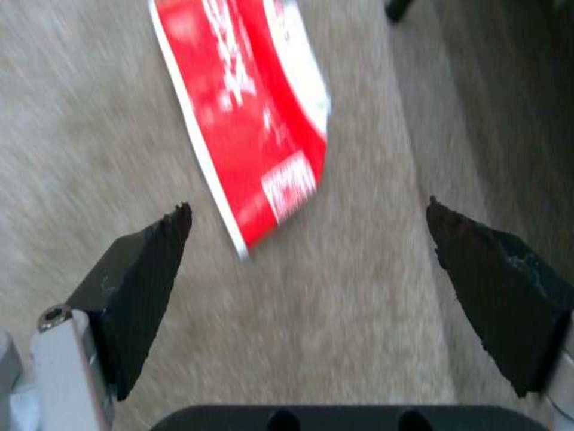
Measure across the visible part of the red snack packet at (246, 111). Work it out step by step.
True size: about 10.4 cm
Edges: (187, 131), (324, 86)
Size in pixels = sqrt((324 - 187)^2 + (131 - 86)^2) = 144 px
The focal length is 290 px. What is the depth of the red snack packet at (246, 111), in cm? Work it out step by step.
Distance from the camera = focal length * true size / size in pixels = 290 * 10.4 / 144 = 20.9 cm
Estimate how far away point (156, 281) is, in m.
0.094
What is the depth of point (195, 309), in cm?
19.7
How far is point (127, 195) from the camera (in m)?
0.198
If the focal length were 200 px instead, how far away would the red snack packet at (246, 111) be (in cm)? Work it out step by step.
Distance from the camera = focal length * true size / size in pixels = 200 * 10.4 / 144 = 14.4 cm
